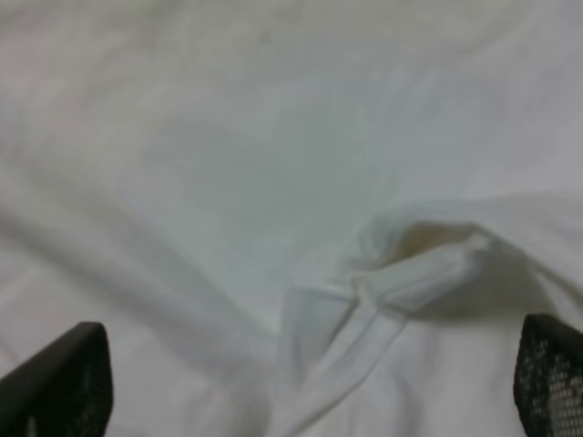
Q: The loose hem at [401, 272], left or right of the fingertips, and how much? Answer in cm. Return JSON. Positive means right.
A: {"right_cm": 3.5}
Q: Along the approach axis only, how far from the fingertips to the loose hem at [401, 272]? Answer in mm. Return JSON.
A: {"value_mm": 62}
